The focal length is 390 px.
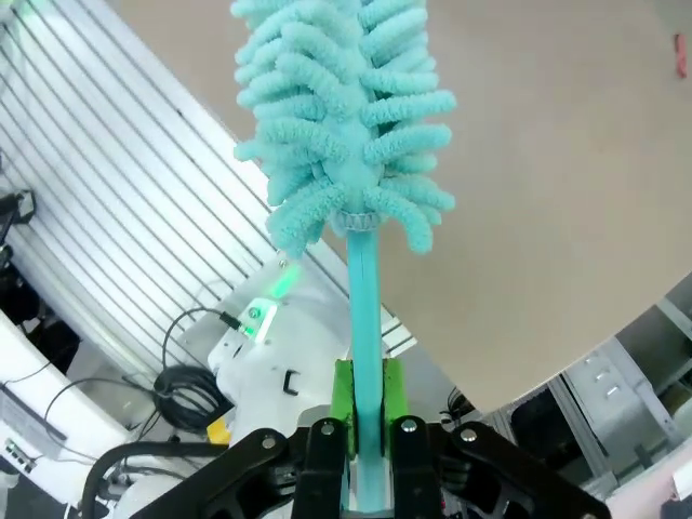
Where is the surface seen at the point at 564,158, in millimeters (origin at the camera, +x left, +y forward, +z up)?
(-202, 308, 101)

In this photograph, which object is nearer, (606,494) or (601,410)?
(606,494)

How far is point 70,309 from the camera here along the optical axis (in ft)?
1.824

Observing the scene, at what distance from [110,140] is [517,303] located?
0.538m

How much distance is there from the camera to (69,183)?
0.461m

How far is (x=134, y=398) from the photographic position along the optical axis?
61.7 cm

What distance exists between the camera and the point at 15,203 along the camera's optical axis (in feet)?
1.178

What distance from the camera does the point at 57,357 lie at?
0.578 meters

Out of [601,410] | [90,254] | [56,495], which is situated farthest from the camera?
[601,410]

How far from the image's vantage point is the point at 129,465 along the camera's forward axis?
577mm

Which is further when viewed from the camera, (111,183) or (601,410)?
(601,410)

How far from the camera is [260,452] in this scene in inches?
3.72

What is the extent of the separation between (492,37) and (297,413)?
389 millimetres

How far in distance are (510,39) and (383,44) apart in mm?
245

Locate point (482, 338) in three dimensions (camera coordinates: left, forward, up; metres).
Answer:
(-0.148, 0.395, -0.076)

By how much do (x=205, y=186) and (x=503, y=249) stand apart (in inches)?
14.11

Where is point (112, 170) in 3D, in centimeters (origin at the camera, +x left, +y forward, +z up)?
(31.6, 45.7, 13.4)

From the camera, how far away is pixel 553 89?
281mm

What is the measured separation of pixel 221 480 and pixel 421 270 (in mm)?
299

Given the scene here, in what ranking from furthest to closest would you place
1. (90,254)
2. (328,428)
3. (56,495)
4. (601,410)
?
(601,410)
(56,495)
(90,254)
(328,428)

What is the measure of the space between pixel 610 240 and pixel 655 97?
161 millimetres

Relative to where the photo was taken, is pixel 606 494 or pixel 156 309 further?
pixel 606 494

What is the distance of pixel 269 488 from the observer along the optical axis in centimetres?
9.4
